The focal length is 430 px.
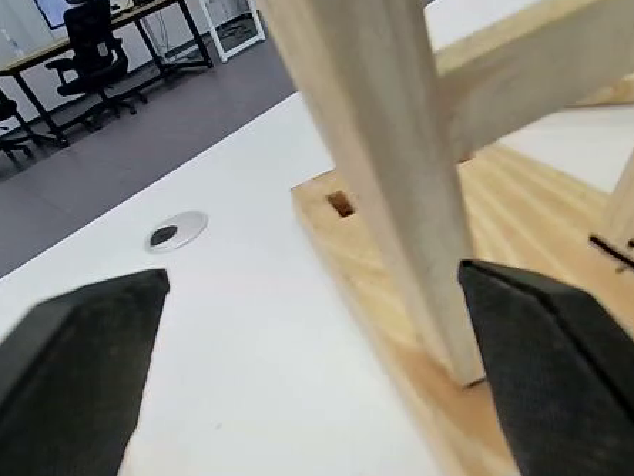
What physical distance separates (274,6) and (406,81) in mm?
33

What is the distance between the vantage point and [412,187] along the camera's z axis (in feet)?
0.371

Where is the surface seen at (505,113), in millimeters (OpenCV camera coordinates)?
(49, -33, 119)

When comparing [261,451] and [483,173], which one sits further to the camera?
[483,173]

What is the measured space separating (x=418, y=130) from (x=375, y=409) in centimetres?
14.0

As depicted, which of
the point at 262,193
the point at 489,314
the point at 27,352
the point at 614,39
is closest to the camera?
the point at 27,352

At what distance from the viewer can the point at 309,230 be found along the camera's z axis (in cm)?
29.8

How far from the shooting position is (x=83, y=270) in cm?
37.1

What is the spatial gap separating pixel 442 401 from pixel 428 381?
0.011 metres

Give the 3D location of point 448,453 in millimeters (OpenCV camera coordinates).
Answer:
(48, 80, 158)

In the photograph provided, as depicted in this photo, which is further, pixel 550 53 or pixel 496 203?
pixel 496 203

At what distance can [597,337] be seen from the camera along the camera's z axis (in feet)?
0.206

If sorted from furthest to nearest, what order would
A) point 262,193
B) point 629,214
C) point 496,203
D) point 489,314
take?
point 262,193
point 496,203
point 629,214
point 489,314

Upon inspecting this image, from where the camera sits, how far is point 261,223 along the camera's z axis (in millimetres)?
360

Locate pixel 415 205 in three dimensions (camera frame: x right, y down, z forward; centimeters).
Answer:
(2.6, -0.8, 11.6)

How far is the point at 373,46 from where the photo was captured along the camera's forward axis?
0.093 metres

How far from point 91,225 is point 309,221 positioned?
263 millimetres

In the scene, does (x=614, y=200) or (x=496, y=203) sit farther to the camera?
(x=496, y=203)

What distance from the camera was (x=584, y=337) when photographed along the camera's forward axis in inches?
2.46

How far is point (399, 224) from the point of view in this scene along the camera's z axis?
11.9cm

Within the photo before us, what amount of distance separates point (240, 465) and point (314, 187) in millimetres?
203

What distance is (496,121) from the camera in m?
0.119

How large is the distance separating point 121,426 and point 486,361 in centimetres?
7.1
